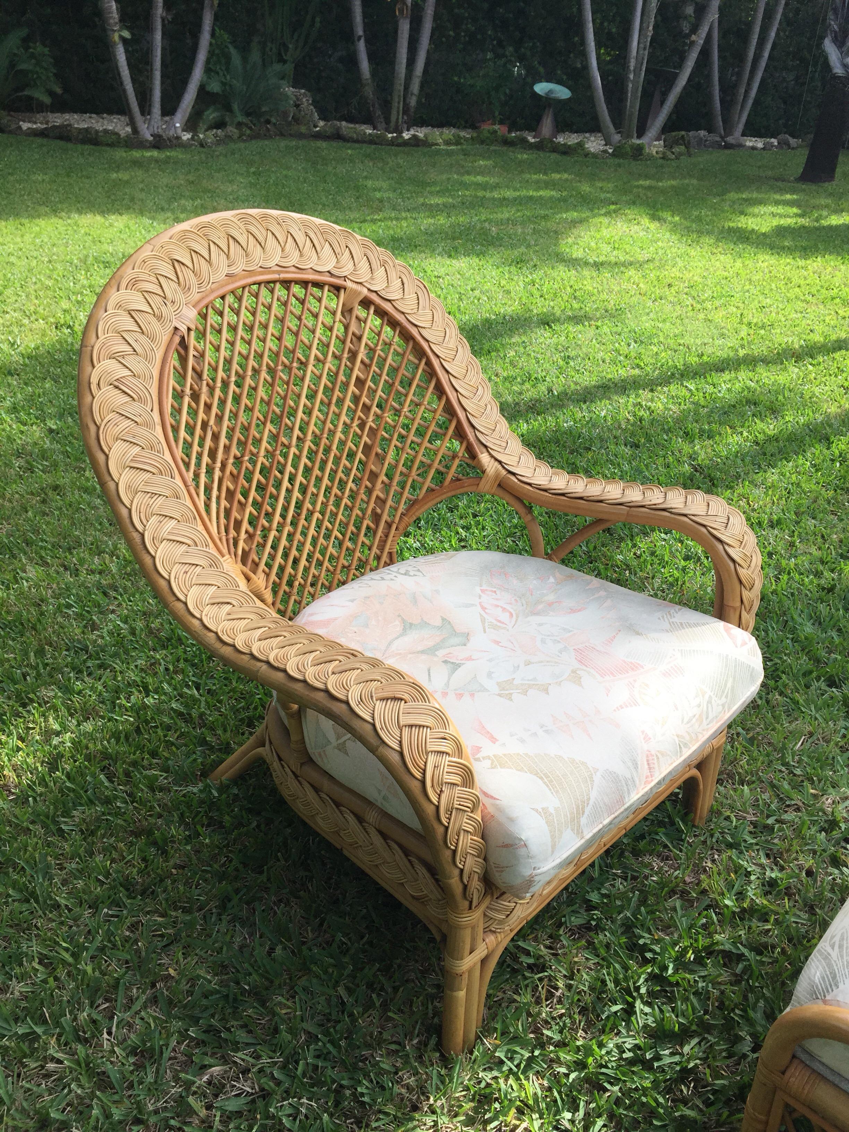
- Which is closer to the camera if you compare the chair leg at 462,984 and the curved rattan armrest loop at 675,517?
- the chair leg
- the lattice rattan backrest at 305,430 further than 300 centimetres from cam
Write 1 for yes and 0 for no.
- 0
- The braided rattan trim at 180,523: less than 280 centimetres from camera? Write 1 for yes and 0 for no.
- 1
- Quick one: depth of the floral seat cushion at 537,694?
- approximately 133.1 centimetres
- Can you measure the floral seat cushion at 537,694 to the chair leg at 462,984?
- approximately 34.2 centimetres
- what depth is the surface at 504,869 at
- approximately 118.3 centimetres
